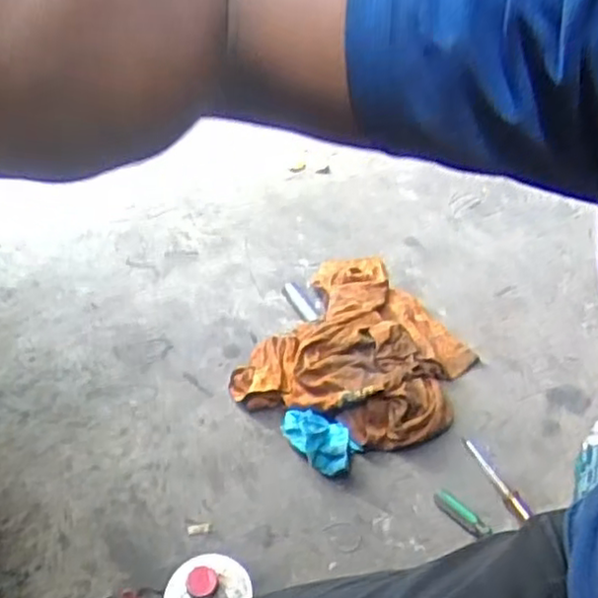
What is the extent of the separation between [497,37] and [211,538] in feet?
2.505

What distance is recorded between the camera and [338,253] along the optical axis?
1258 mm

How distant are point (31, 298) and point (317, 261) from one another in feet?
1.691

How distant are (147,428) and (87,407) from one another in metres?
0.110

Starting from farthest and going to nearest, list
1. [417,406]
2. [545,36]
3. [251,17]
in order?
[417,406], [251,17], [545,36]

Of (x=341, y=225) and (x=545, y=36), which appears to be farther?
(x=341, y=225)

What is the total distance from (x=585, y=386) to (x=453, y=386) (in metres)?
0.189

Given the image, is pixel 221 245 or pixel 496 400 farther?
pixel 221 245

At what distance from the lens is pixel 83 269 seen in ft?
4.217

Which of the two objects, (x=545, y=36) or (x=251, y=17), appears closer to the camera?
(x=545, y=36)

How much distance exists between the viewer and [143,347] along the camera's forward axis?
111.7 cm

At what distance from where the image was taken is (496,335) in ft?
3.604

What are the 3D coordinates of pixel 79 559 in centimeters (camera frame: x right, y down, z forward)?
(-28.0, 33.1, 88.9)

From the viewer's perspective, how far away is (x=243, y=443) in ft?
3.320

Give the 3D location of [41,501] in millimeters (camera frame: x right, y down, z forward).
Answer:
(-348, 275, 946)

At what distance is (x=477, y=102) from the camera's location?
28.2 cm

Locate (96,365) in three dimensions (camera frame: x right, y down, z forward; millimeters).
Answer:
(-321, 106, 1117)

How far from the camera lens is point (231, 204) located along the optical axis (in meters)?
1.343

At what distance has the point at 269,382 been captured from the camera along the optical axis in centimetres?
101.2

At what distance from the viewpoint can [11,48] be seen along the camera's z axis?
21.9 cm

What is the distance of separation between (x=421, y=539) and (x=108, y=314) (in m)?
0.671

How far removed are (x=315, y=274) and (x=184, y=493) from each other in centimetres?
43.1

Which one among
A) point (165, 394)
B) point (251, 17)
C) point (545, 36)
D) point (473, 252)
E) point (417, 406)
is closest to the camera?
point (545, 36)
